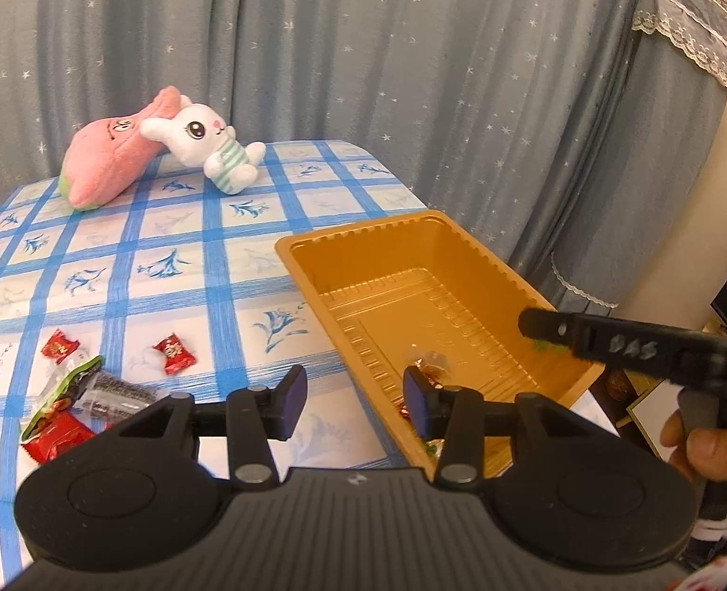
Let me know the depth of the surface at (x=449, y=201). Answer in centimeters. It's 111.9 centimetres away.
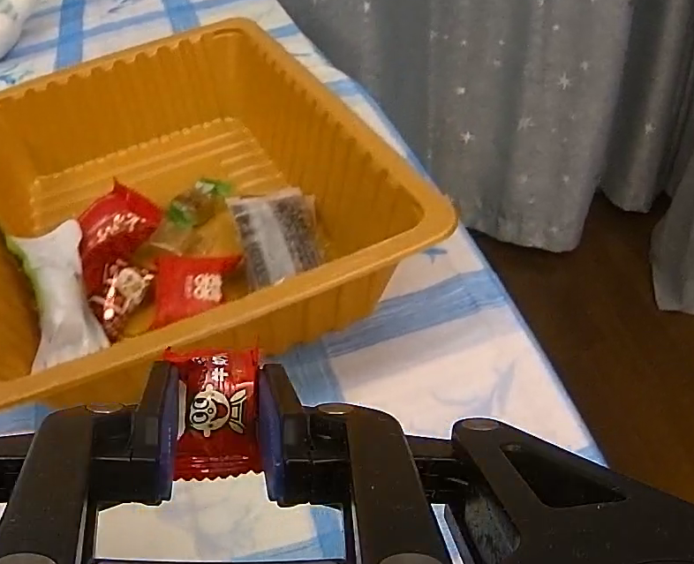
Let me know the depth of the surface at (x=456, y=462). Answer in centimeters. It's 9.0 centimetres away.
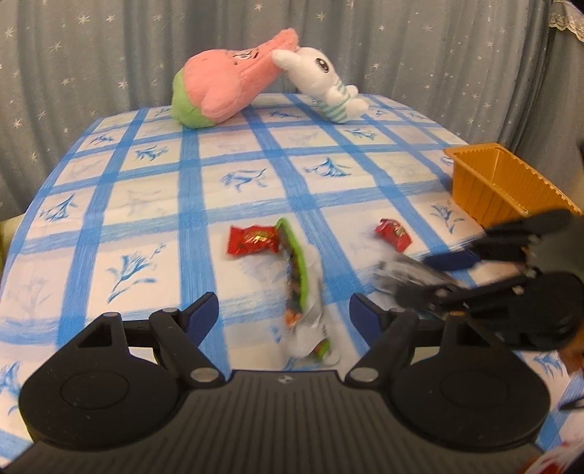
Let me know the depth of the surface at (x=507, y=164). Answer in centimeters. It's 34.3 centimetres away.
